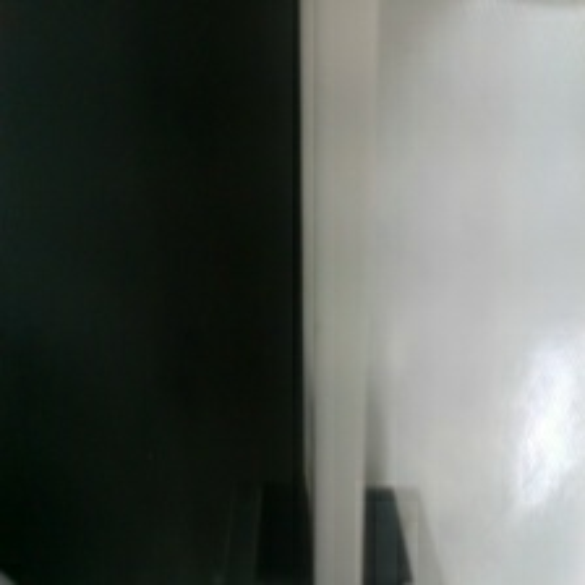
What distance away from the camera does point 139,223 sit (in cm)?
9.0

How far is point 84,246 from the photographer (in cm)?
9.2

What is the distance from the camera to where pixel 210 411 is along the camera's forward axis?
10.6cm

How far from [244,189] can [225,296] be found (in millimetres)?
16

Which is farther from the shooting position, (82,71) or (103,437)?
(103,437)

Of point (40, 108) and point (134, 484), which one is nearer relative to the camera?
point (40, 108)

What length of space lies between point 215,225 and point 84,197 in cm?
2.7

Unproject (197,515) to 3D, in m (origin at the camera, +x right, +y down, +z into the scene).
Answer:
(-0.027, 0.034, 0.110)

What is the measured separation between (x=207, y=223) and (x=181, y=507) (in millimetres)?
45

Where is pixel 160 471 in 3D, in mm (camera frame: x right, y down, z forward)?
(-34, 26, 105)

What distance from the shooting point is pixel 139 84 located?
0.09 metres

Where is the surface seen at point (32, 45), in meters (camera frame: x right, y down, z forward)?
(-0.053, -0.027, 0.082)

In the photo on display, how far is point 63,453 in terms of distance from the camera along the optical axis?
0.10 metres

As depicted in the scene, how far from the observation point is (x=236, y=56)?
0.280ft

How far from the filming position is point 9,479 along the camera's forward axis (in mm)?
98

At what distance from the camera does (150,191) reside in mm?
89

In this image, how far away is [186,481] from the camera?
0.353ft

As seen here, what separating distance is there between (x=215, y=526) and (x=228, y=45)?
0.230 ft
